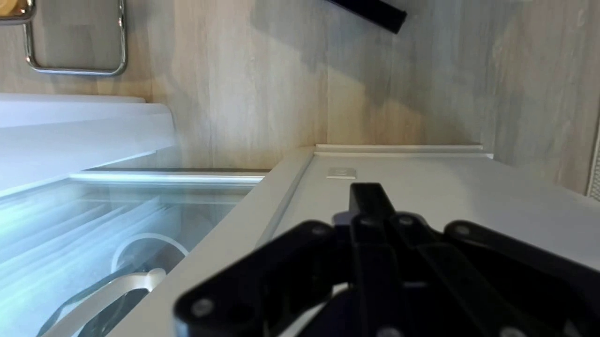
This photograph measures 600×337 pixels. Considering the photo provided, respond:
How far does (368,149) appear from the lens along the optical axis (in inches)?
49.58

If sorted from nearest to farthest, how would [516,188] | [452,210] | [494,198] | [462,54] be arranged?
[452,210] < [494,198] < [516,188] < [462,54]

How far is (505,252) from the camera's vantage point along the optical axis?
10.7 cm

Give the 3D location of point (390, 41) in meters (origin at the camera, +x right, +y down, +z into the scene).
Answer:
(0.317, -0.460, 1.240)

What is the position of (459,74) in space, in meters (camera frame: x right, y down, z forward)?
(0.564, -0.341, 1.239)

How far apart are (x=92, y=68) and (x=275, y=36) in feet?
2.484

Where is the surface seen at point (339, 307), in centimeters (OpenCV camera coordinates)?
(0.9, 3.6, 8.8)

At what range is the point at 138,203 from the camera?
1411mm

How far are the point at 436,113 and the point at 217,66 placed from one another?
0.845 metres

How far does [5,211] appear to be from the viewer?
1.201 meters

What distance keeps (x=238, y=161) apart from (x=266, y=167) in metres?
0.115

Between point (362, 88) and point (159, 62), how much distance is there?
2.607 ft

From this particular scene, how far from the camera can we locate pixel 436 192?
70.8 cm

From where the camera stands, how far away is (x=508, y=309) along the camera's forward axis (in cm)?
7.6

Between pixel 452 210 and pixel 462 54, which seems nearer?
pixel 452 210

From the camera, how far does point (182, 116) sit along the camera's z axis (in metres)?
1.379

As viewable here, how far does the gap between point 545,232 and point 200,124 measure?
1191 millimetres

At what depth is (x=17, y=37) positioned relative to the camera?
4.587 feet

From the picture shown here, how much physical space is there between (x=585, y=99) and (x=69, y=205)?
200.4cm

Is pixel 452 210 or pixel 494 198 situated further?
pixel 494 198

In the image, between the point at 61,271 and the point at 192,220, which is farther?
the point at 192,220

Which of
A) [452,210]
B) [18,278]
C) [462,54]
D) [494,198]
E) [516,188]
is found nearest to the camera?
[452,210]

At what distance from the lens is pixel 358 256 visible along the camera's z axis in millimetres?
98
